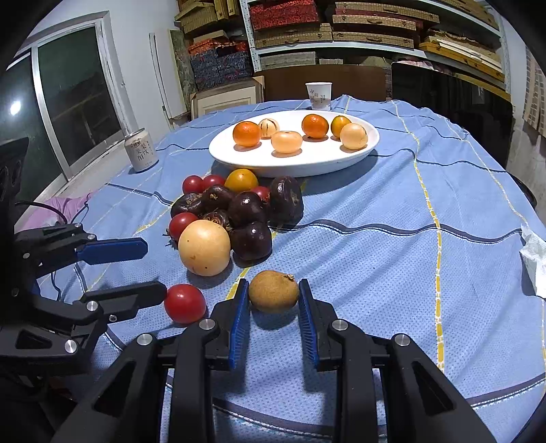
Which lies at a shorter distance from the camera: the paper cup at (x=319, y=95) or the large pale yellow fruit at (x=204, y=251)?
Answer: The large pale yellow fruit
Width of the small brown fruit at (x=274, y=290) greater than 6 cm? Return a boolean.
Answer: False
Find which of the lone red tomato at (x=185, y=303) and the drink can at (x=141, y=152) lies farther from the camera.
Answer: The drink can
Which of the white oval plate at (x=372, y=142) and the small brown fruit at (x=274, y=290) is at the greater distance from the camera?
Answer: The white oval plate
